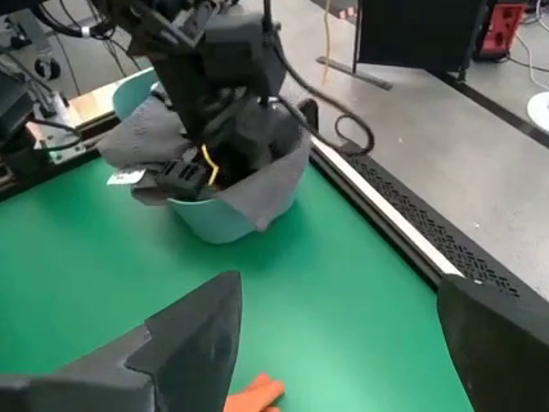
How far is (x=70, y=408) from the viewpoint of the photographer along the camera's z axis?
41mm

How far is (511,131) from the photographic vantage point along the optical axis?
185.9 centimetres

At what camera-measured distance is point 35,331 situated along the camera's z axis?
20.88 inches

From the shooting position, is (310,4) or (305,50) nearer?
(305,50)

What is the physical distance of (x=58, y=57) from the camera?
228.7cm

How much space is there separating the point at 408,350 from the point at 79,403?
1.549ft

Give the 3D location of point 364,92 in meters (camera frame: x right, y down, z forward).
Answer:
(0.463, -0.581, 2.121)

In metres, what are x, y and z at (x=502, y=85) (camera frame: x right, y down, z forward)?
(1.170, -0.619, 2.073)

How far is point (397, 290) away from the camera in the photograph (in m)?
0.505

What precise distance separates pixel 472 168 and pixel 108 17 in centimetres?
168.7

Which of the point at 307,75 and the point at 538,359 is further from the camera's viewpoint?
the point at 307,75

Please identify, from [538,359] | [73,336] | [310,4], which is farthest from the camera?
[310,4]

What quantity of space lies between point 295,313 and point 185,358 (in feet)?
1.477

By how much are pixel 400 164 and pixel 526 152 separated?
0.563m

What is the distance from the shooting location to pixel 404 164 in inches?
70.81

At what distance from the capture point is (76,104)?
804mm

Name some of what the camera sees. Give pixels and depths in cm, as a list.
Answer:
- teal basket [215,222]: 51.4 cm

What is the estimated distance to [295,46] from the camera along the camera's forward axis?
2445 mm
